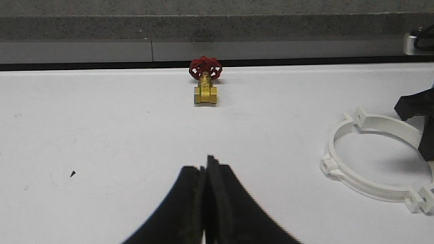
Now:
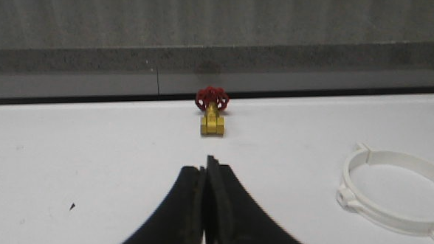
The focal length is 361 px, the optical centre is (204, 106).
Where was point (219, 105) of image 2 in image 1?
[213, 74]
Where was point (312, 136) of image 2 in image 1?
[302, 106]
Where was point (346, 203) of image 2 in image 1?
[329, 172]
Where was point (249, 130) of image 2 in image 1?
[242, 100]
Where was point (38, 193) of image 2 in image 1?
[39, 161]
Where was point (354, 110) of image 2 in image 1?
[344, 80]
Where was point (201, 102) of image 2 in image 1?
[194, 70]
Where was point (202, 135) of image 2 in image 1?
[196, 104]
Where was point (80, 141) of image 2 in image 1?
[77, 109]
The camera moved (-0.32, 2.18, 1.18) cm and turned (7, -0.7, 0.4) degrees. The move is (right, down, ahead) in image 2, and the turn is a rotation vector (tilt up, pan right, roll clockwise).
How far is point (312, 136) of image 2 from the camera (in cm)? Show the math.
Match in image 1: (302, 106)
Lens distortion: small
Corrected for the turn = (302, 106) rotated by (-7, 0.7, -0.4) degrees = (308, 150)
Shift in y = 150 − 136 = 14 px
Pixels from centre = 150 − 106 = 44 px
Depth = (focal length × move down − pixels from centre × move ahead) / shift = (361 × 2.18 − 44 × 1.18) / 14 = (786.98 − 51.92) / 14 = 735.06 / 14 = 52.5 cm
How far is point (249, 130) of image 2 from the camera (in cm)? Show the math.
Match in image 1: (242, 100)
Lens distortion: small
Corrected for the turn = (242, 100) rotated by (-7, 0.7, -0.4) degrees = (247, 144)
Shift in y = 144 − 130 = 14 px
Pixels from centre = 144 − 106 = 38 px
Depth = (focal length × move down − pixels from centre × move ahead) / shift = (361 × 2.18 − 38 × 1.18) / 14 = (786.98 − 44.84) / 14 = 742.14 / 14 = 53.0 cm
